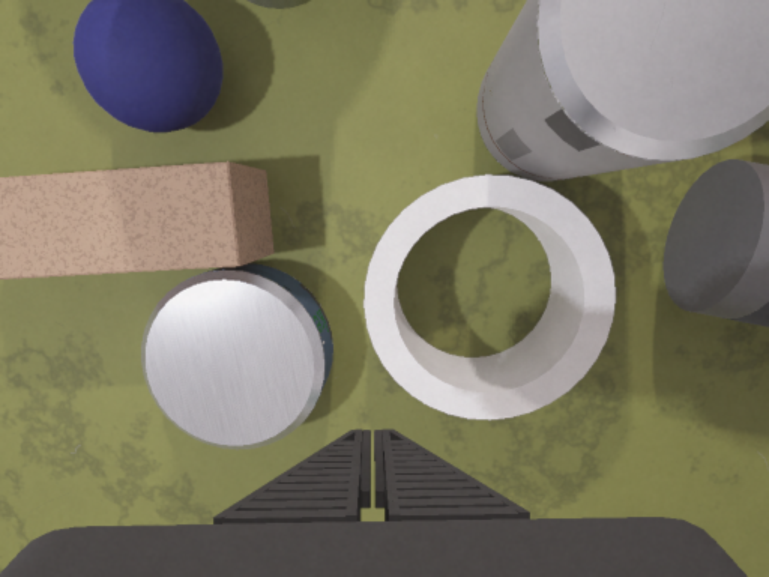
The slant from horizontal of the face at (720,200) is 90°.
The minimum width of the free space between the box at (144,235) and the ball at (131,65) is 17 mm.
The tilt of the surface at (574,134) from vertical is 0°.
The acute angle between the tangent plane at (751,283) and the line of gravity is 62°.
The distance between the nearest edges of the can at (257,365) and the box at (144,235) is 3 mm.
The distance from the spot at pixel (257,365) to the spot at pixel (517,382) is 114 mm.
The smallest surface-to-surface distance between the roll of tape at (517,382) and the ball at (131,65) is 93 mm.
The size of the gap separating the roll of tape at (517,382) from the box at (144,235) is 50 mm.
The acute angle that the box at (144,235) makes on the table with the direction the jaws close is 3°.
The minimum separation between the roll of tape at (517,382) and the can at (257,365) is 24 mm.
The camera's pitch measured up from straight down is 10°.
